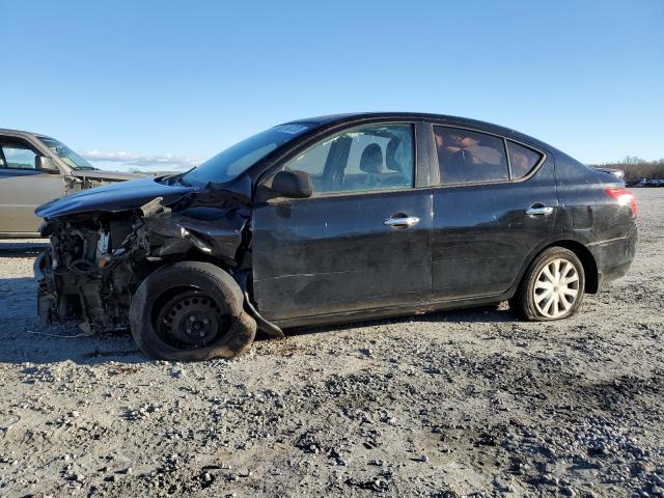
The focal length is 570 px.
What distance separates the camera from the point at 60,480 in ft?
8.47

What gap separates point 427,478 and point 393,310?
2105 millimetres

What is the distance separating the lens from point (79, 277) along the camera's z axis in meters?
4.32

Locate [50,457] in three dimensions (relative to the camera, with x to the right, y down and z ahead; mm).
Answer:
(-1387, 1024, 2789)

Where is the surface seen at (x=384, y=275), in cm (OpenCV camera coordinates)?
(42, 21, 449)

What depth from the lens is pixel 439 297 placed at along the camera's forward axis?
475cm

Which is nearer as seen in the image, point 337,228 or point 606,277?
point 337,228

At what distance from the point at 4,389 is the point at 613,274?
5136 mm

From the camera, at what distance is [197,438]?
9.78 ft

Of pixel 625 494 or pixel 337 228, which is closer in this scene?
pixel 625 494

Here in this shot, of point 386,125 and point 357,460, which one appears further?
point 386,125

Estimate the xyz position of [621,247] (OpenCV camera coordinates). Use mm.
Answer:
(2769, -15, 5410)

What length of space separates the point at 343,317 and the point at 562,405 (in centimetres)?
173

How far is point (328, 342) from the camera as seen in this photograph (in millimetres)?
4578

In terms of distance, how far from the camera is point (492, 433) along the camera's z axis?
304cm

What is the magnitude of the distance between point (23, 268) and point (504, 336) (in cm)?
645

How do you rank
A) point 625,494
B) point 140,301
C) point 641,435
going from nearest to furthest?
point 625,494, point 641,435, point 140,301

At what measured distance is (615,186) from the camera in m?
5.42

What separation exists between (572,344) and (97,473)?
3.54m

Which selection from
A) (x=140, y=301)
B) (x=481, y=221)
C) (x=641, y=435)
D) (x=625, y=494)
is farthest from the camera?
(x=481, y=221)

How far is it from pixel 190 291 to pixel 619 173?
14.7 feet

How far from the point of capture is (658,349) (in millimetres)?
4410

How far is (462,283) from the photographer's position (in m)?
4.79
